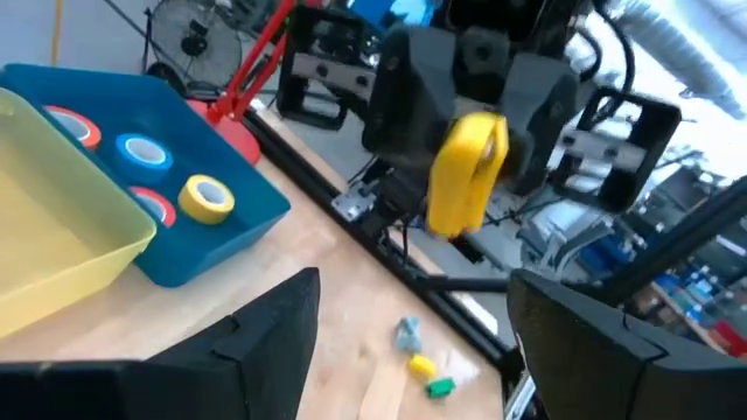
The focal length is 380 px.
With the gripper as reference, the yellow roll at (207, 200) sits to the left.
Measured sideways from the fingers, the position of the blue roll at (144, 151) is 283 mm to the left.
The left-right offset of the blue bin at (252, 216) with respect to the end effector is 178 mm to the left.
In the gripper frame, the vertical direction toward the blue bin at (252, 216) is down.
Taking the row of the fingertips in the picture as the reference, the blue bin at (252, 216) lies above it.
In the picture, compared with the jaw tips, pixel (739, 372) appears lower.
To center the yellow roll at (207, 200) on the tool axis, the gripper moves 215 mm to the left and 83 mm down.
